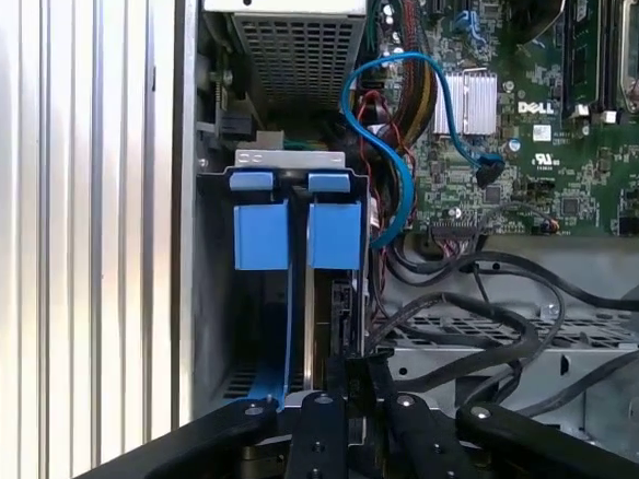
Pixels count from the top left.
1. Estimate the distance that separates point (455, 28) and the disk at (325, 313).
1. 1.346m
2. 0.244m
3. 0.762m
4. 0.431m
2
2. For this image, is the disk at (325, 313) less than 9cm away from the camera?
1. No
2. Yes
1
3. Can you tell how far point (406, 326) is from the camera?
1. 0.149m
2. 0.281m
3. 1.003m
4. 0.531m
2
